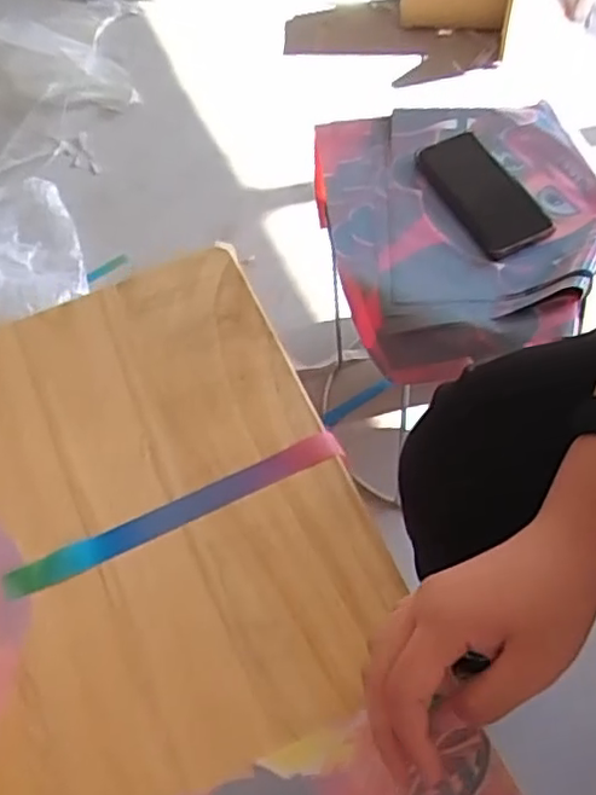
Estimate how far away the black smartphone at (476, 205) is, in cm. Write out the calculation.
Edge pixels: (439, 141), (526, 248)
Actual span across the view ≈ 14.6 cm
Span in pixels = √((526 − 439)² + (248 − 141)²) = 138 px
Focal length ≈ 740 px
Distance from the camera = focal length × actual span ÷ span in pixels = 740 × 14.6 ÷ 138 = 78.3 cm
